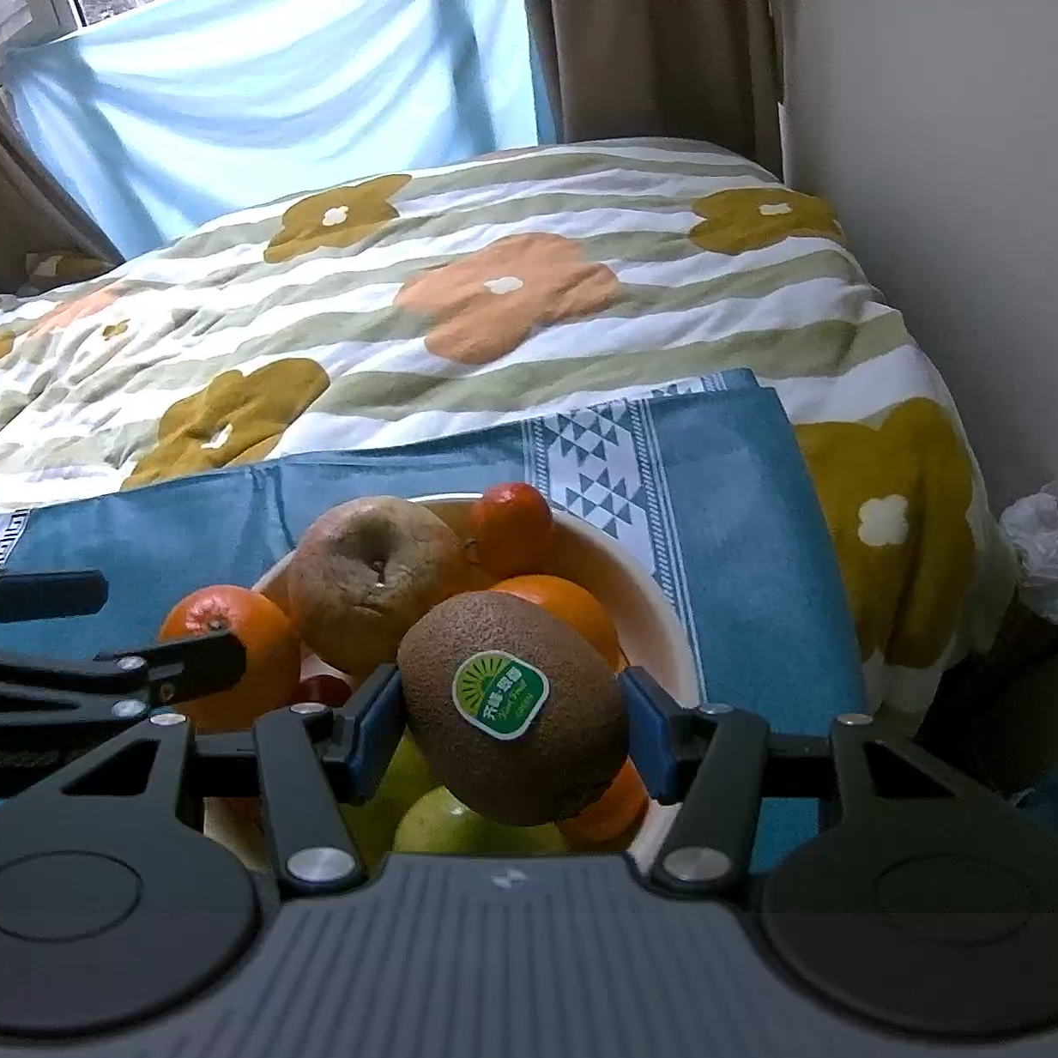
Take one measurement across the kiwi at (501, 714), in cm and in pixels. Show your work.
True size ≈ 4.3 cm
Edges: (437, 777), (581, 638)
Size in the image = √((581 - 437)² + (777 - 638)²) = 200 px
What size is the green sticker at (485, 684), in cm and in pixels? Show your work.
True size ≈ 1.9 cm
Edges: (458, 668), (536, 715)
Size in the image = √((536 - 458)² + (715 - 668)²) = 91 px
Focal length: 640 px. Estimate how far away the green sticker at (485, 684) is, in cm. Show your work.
Distance from the camera = focal length · true size / size in the image = 640 · 1.9 / 91 = 13.4 cm
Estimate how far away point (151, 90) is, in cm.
111.8
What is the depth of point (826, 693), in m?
0.223
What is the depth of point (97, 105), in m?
1.105
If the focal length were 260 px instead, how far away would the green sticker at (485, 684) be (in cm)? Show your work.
Distance from the camera = focal length · true size / size in the image = 260 · 1.9 / 91 = 5.4 cm
